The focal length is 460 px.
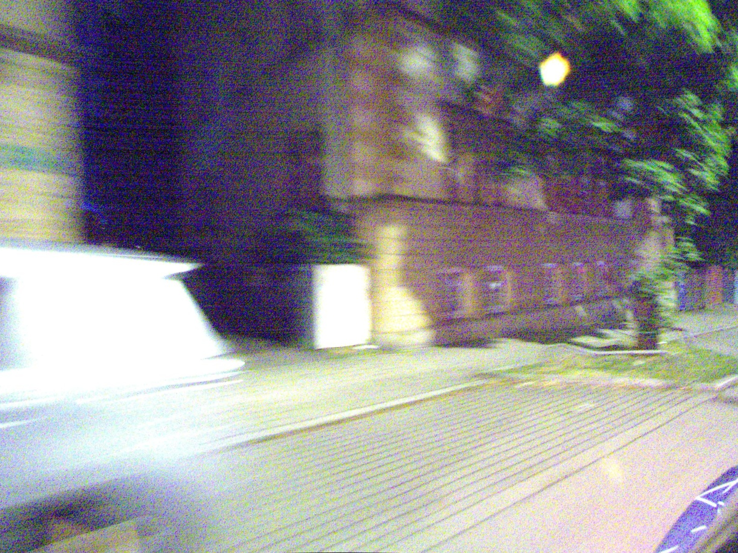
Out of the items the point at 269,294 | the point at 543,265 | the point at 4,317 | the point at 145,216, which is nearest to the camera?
the point at 4,317

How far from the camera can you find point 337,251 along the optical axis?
822 cm

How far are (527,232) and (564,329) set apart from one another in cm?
259

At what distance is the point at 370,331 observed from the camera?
27.4 ft

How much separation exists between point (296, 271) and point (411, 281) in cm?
213

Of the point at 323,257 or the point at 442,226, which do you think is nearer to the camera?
the point at 323,257

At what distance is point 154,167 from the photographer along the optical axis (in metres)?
23.1

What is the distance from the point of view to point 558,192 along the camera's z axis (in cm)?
1227

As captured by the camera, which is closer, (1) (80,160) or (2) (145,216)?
(1) (80,160)

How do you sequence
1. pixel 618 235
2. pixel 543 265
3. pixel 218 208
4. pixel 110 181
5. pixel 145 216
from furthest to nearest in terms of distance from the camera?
pixel 145 216 > pixel 110 181 > pixel 618 235 > pixel 218 208 > pixel 543 265

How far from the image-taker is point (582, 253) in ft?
42.4

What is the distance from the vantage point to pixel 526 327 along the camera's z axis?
36.0 ft

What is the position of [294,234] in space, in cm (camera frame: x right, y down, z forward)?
(-145, -77, 878)

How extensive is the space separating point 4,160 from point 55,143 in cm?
107

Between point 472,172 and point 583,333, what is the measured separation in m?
4.67

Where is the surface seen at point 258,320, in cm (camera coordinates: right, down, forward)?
(-235, 91, 958)

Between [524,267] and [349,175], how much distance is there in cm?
491

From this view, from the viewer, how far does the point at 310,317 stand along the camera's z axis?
8310 mm

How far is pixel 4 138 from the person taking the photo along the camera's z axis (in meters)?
4.46

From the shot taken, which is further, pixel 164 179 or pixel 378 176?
pixel 164 179

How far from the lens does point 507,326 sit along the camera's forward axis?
34.2ft

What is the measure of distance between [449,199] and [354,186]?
6.23 feet

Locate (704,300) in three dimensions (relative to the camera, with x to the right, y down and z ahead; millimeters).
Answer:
(14683, 993, 21036)
